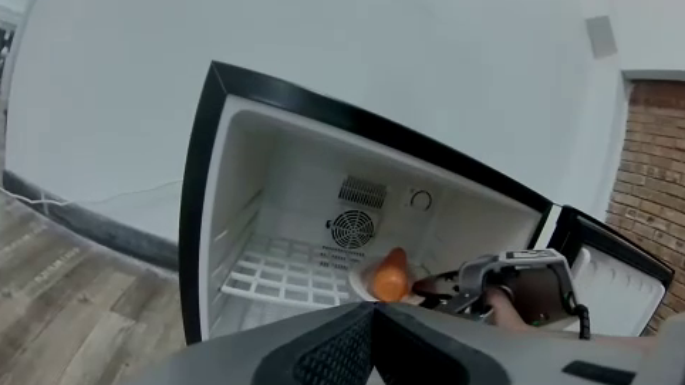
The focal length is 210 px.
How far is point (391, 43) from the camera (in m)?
0.469
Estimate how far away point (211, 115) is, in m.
0.133
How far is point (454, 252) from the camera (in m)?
0.375
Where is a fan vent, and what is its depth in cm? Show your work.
Pixel: (354, 226)
Opposite edges: (330, 229), (374, 229)
Apparent span = 374 - 330 = 44 px
Real span: about 8.5 cm
Distance from the camera = focal length * real span / apparent span = 210 * 8.5 / 44 = 40.6 cm
